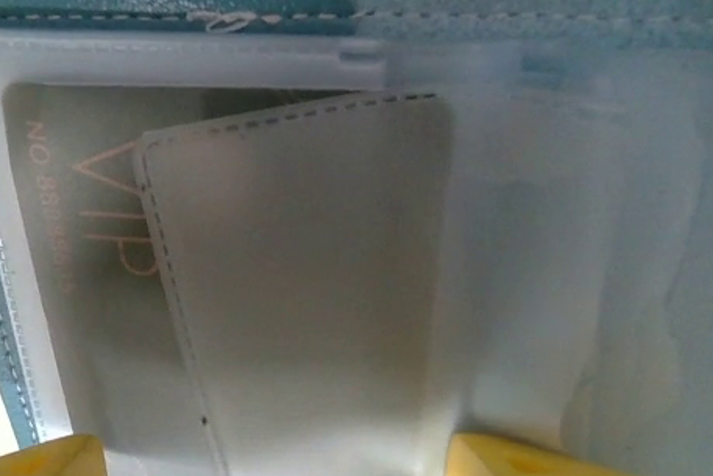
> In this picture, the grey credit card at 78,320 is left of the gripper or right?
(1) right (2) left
(2)
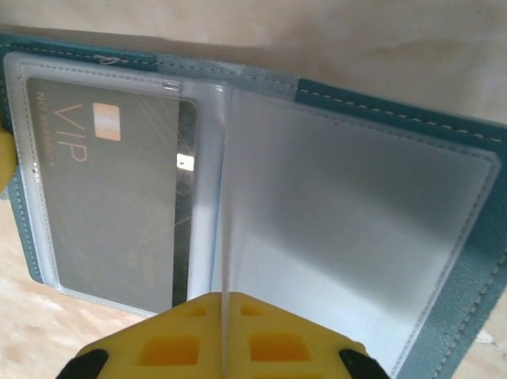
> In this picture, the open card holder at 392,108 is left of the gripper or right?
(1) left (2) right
(2)
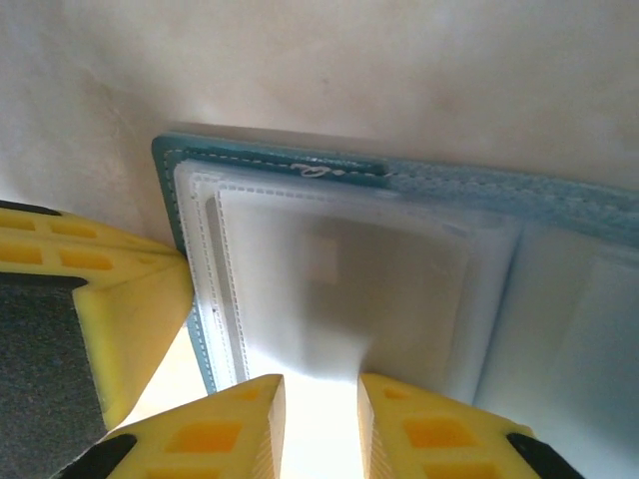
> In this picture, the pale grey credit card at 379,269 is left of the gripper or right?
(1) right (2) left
(1)
